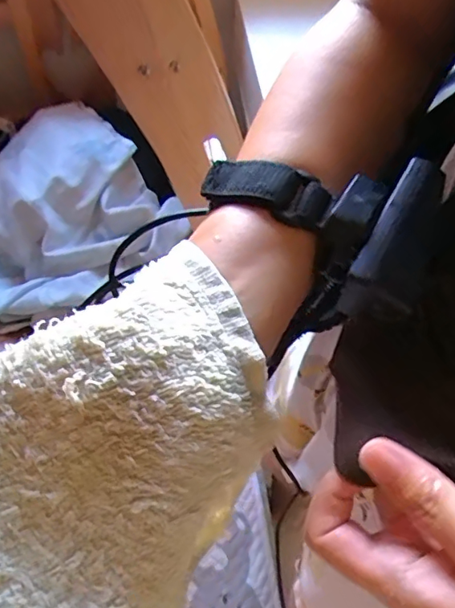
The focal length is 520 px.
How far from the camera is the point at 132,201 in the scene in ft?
3.055

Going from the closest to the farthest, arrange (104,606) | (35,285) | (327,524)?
(104,606) < (327,524) < (35,285)

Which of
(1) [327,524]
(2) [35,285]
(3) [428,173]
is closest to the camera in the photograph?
(1) [327,524]

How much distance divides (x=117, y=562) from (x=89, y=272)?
2.494 feet

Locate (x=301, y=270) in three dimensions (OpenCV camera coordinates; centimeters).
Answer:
(3.3, -1.5, 23.6)

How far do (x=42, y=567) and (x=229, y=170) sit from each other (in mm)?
182

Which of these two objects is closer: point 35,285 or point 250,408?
point 250,408

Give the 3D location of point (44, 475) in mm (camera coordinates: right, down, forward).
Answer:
(-67, 62, 184)

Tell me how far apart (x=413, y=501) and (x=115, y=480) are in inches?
4.26

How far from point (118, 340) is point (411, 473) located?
118 mm

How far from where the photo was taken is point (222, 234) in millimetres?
229

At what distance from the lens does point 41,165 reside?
89.1cm

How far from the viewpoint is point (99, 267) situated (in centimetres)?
91.1

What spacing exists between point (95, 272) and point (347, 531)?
2.521 ft

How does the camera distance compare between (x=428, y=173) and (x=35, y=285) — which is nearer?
(x=428, y=173)

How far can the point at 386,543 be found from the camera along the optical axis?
20.2 cm

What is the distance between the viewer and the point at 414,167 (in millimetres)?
235

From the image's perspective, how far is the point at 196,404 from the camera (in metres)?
0.189

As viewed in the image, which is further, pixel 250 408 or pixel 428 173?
pixel 428 173

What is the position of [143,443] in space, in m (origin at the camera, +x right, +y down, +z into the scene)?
(-0.031, 0.051, 0.187)

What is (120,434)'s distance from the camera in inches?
7.33

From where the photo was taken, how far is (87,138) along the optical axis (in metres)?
0.913

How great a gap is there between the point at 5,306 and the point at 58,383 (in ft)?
2.475
